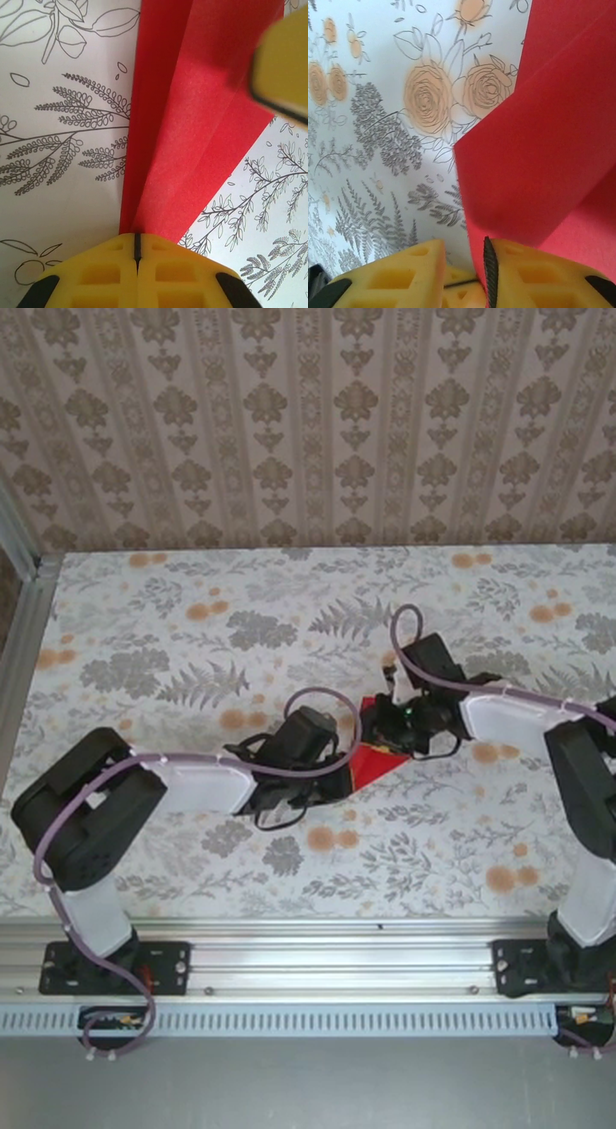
Give the sideways, vertical and forward/back distances from the fingertips to the folded red paper at (181, 128). In cm, please. No need to be exact.
Answer: right: 2; up: 4; forward: 2
